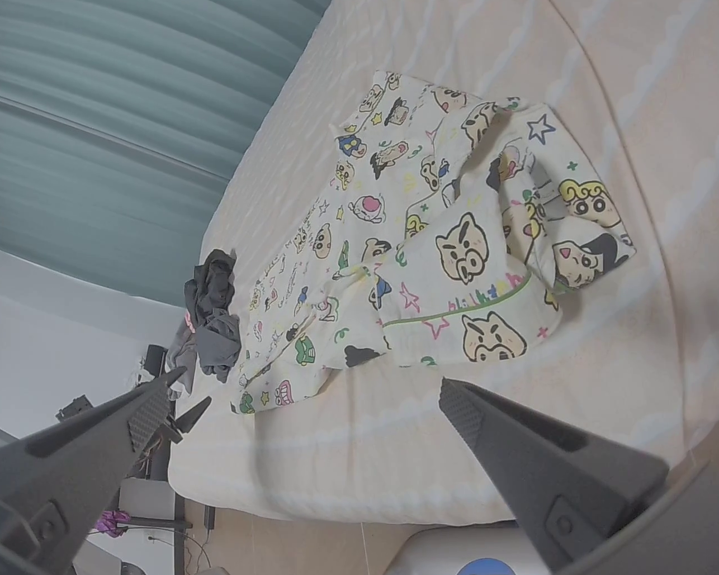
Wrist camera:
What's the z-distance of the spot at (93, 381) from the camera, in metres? 1.75 m
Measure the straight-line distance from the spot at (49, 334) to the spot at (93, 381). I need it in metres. 0.57 m
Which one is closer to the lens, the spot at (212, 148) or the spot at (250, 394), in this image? The spot at (250, 394)
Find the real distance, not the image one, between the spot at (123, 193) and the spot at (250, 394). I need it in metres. 1.90 m
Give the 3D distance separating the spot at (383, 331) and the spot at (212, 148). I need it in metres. 1.75 m
